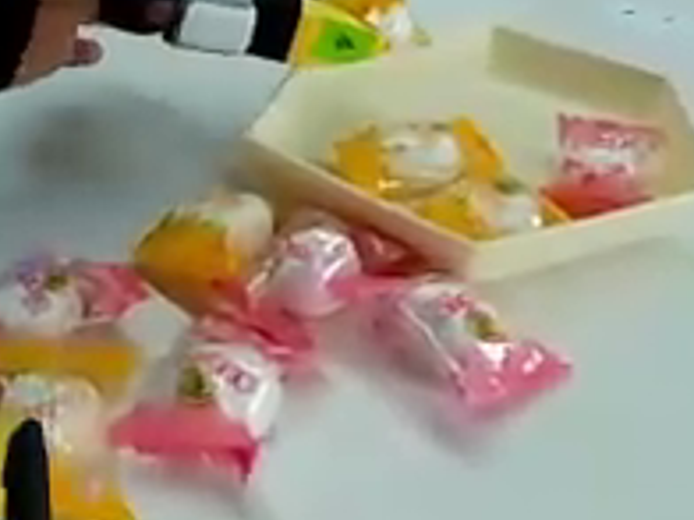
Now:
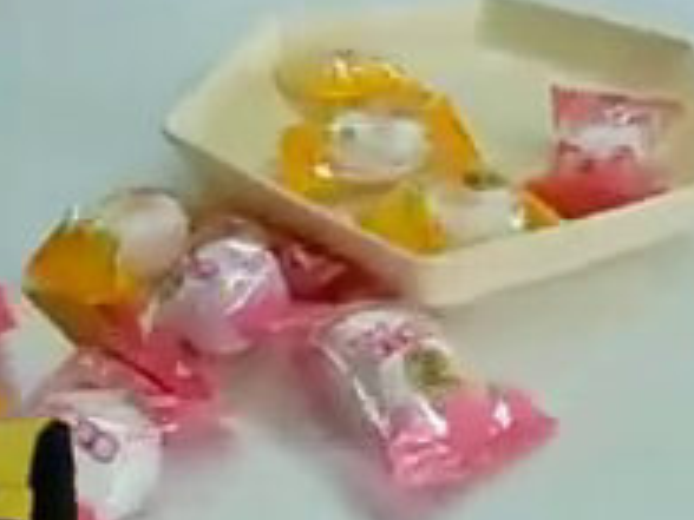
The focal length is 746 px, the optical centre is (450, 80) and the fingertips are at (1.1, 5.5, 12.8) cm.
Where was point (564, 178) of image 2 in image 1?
[571, 187]
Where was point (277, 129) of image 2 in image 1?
[333, 140]
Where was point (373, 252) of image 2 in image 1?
[432, 239]
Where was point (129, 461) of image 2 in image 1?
[264, 392]
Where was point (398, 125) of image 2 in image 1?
[438, 141]
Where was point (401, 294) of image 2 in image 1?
[452, 271]
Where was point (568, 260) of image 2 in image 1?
[577, 249]
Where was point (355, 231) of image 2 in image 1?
[417, 222]
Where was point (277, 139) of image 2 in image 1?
[334, 149]
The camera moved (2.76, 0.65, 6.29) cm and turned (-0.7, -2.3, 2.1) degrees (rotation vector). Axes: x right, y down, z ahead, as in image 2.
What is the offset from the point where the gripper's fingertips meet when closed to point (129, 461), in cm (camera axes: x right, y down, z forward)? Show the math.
Same point in image 1: (264, 392)
Lens distortion: too large to triangulate
Estimated depth ≈ 13.4 cm
Right of the camera ≈ -6.9 cm
Down from the camera ≈ 8.2 cm
Offset = (right, down, depth) - fingertips = (-6.9, 8.2, 13.4) - (1.1, 5.5, 12.8) = (-8.0, 2.7, 0.6) cm
Between the fingers? no
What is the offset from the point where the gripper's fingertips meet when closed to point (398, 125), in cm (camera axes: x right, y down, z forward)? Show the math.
Same point in image 1: (438, 141)
Lens distortion: small
Without the rotation = (438, 141) rotated by (0.7, 2.3, -2.1) degrees = (470, 132)
Disparity in x = 470 - 398 = 72 px
Pixels from centre = 470 - 450 = 20 px
Depth = (focal length * move right - pixels from centre * move ahead) / disparity = (746 * 2.76 - 20 * 6.29) / 72 = (2058.96 - 125.8) / 72 = 1933.16 / 72 = 26.8 cm
Right of the camera = (x - centre x) * depth / focal length = (398 - 450) * 26.8 / 746 = -1.9 cm
Down from the camera = (y - centre y) * depth / focal length = (125 - 80) * 26.8 / 746 = 1.6 cm
Offset = (right, down, depth) - fingertips = (-1.9, 1.6, 26.8) - (1.1, 5.5, 12.8) = (-3.0, -3.9, 14.0) cm
Between the fingers? no
